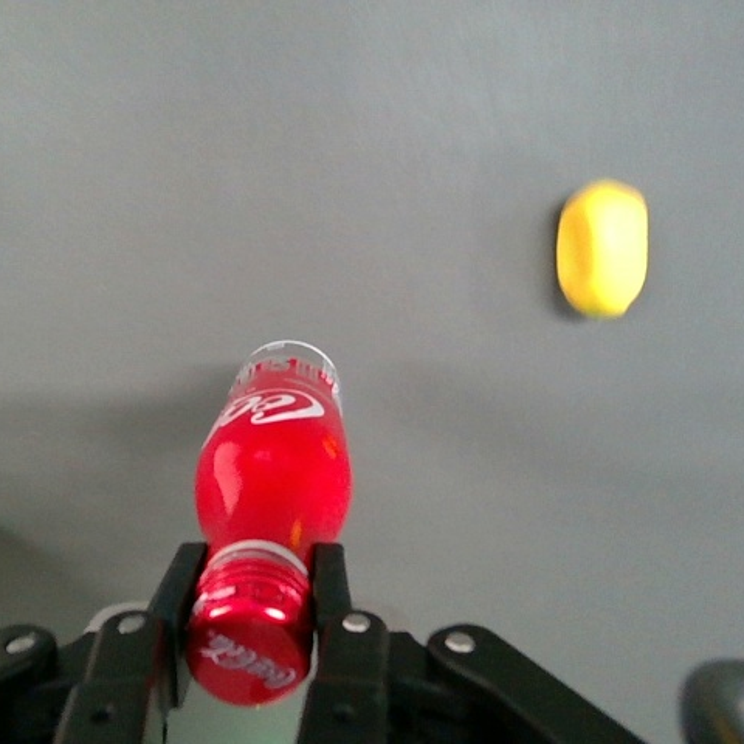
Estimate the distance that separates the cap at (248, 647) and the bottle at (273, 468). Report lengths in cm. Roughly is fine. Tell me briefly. Close to 5 centimeters.
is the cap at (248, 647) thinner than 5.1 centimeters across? Yes
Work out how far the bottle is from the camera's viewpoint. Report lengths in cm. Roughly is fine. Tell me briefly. 16 centimeters.
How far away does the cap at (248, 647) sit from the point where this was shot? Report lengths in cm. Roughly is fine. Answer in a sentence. The cap at (248, 647) sits about 12 centimeters away.
